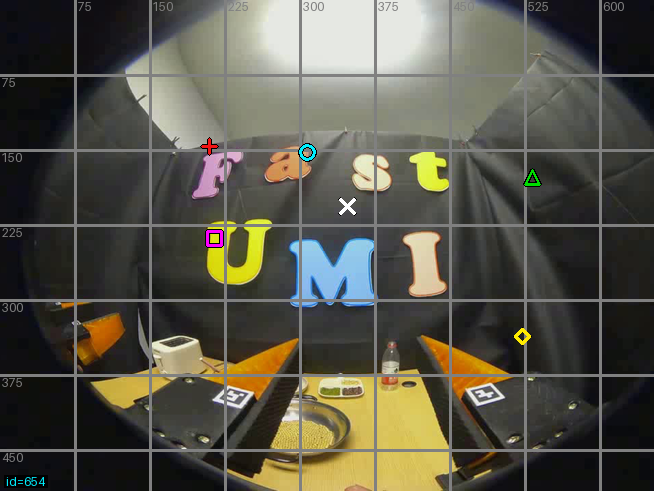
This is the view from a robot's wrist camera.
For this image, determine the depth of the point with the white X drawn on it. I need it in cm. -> 93.2
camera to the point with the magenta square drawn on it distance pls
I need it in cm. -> 94.2
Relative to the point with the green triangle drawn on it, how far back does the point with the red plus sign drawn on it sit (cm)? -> 57.1
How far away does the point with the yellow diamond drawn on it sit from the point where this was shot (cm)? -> 52.1
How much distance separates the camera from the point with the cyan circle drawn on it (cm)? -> 105.2
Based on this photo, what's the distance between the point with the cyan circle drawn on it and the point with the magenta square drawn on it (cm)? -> 67.1
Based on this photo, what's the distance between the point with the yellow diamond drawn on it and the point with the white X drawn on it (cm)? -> 96.6
